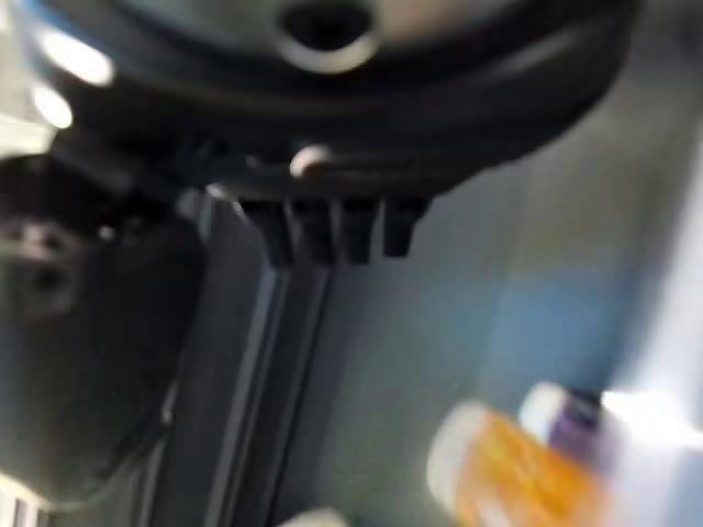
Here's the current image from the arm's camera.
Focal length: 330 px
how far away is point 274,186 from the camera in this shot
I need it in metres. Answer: Around 0.068 m.
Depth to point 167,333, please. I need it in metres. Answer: Around 0.094 m.
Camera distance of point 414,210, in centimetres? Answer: Around 11.7 cm.
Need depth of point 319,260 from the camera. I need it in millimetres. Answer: Around 142 mm.
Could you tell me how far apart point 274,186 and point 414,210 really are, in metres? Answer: Around 0.063 m.
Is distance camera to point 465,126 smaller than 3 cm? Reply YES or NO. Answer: NO.
